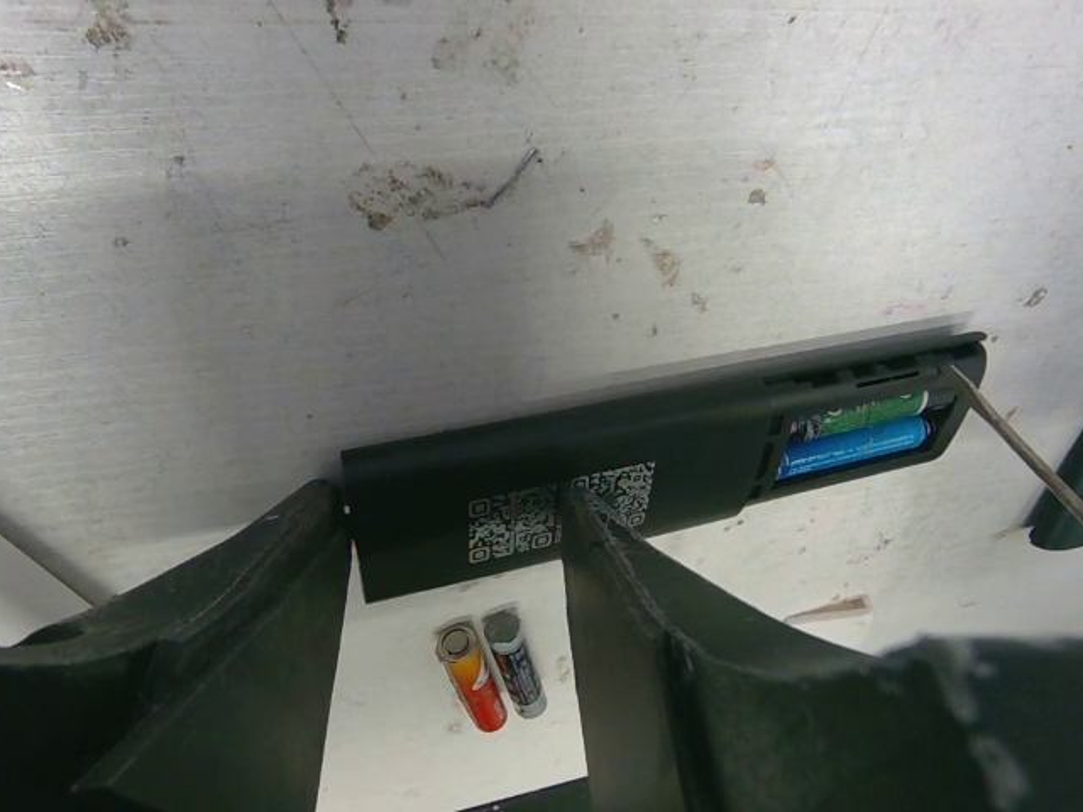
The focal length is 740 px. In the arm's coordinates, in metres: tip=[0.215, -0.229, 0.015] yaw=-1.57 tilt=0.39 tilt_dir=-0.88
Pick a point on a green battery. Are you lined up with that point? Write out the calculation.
Green battery: at (862, 415)
Going straight down, the gripper lands at: (451, 498)
Offset right in the picture ≈ 0.097 m
Offset up in the picture ≈ 0.003 m
Picture right, in the arm's axes = (cos(yaw), sin(yaw)) = (cos(-1.57), sin(-1.57)) = (0.001, -1.000)
Picture up, in the arm's axes = (-sin(yaw), cos(yaw)) = (1.000, 0.001)
Move = offset right × picture right + offset up × picture up = 0.097 × (0.001, -1.000) + 0.003 × (1.000, 0.001) = (0.003, -0.097) m
Goal = tip + move = (0.215, -0.229) + (0.003, -0.097) = (0.218, -0.326) m
Length of the move = √(0.003² + (-0.097)²) = 0.097 m
Lined up (within 0.02 m)? 0.097 ≥ 0.02, so no
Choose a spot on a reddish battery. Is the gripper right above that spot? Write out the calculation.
Reddish battery: at (457, 647)
Going straight down, the gripper lands at: (451, 498)
Offset right in the picture ≈ 0.002 m
Offset up in the picture ≈ -0.056 m
Picture right, in the arm's axes = (cos(yaw), sin(yaw)) = (cos(-1.57), sin(-1.57)) = (0.001, -1.000)
Picture up, in the arm's axes = (-sin(yaw), cos(yaw)) = (1.000, 0.001)
Move = offset right × picture right + offset up × picture up = 0.002 × (0.001, -1.000) + (-0.056) × (1.000, 0.001) = (-0.056, -0.002) m
Goal = tip + move = (0.215, -0.229) + (-0.056, -0.002) = (0.159, -0.231) m
Length of the move = √((-0.056)² + (-0.002)²) = 0.056 m
Lined up (within 0.02 m)? 0.056 ≥ 0.02, so no
